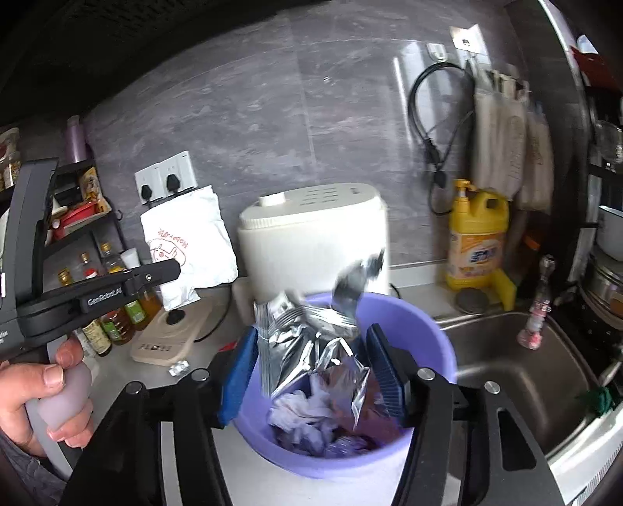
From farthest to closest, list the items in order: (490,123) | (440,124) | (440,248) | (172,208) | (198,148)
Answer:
(440,248)
(198,148)
(440,124)
(490,123)
(172,208)

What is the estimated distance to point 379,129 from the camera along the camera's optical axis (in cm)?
39.4

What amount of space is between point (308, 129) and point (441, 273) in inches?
16.91

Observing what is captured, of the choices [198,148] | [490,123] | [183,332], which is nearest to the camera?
[490,123]

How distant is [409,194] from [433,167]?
8.1 centimetres

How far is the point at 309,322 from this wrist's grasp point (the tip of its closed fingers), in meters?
0.007

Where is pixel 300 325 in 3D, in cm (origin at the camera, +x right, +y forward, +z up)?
(-0.6, 12.7, -3.2)

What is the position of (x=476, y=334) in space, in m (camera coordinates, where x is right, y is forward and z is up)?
(0.345, 0.399, -0.142)

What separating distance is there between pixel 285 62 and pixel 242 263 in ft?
1.497

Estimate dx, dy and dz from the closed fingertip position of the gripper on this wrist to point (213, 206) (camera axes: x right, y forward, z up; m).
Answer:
(-0.088, 0.066, 0.090)

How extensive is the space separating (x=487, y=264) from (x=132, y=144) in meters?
0.873

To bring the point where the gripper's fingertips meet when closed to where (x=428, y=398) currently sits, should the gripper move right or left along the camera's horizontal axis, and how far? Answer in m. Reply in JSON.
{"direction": "right", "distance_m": 0.038}

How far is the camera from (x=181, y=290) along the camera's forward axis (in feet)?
0.617

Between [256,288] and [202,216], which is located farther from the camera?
[256,288]

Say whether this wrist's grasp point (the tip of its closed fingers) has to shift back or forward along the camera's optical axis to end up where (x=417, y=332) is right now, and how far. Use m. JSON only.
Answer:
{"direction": "forward", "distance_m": 0.083}

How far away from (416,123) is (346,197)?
0.267 m

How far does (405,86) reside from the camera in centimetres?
34.5

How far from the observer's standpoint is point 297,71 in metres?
0.347

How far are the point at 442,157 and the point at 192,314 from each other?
2.158ft

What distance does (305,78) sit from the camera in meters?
0.354

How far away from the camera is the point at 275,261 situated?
10.92 inches

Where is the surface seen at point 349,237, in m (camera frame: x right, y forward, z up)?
(0.042, 0.260, 0.032)

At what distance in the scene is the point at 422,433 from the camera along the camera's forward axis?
1.97 inches

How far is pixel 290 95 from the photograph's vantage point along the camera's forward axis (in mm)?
373

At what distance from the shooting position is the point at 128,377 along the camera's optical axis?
369mm

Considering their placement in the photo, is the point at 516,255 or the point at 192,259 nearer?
the point at 192,259

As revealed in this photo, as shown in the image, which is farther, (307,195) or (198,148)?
(198,148)
